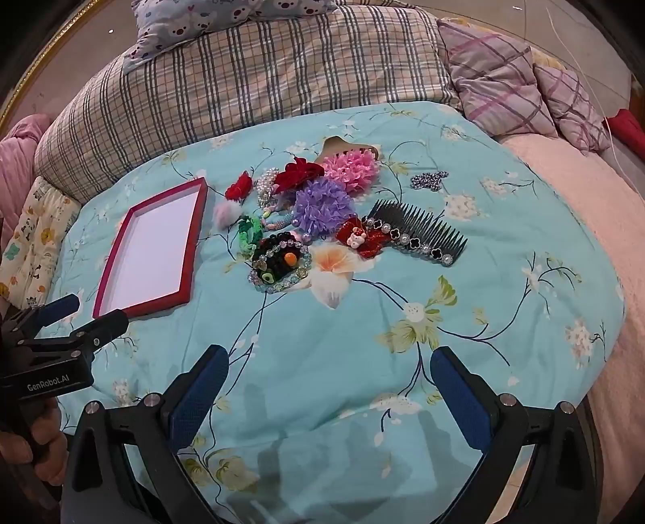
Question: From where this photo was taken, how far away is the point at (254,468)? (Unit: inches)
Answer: 6.0 inches or so.

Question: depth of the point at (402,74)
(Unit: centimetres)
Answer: Somewhere near 48.5 centimetres.

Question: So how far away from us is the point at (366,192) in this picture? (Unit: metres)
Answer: The depth is 0.331 metres.

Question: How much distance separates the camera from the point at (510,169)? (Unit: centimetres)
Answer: 32.3 centimetres from the camera.

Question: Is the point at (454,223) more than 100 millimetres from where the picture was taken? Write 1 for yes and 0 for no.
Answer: 1

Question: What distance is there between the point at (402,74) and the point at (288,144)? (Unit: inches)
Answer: Estimated: 15.7 inches.

